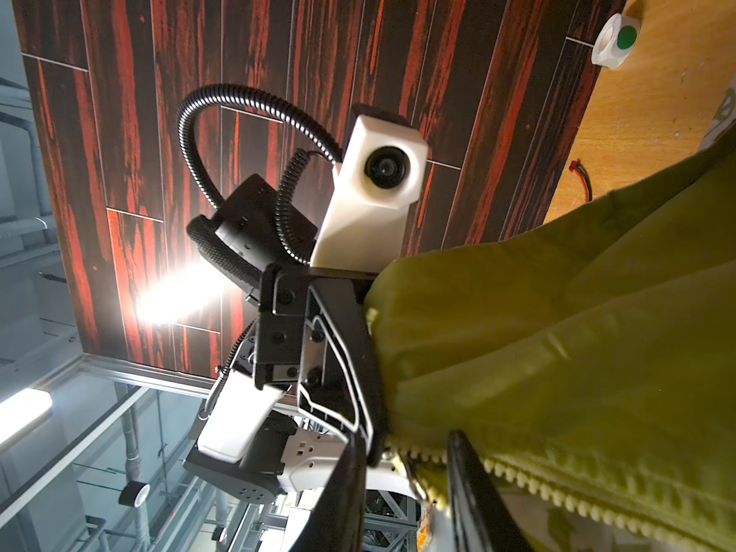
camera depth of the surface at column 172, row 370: 84.3 cm
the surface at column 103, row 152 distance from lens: 64.8 cm
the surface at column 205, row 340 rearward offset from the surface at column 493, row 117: 25.9 cm
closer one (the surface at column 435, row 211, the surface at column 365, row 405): The surface at column 365, row 405
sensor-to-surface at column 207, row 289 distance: 73.8 cm
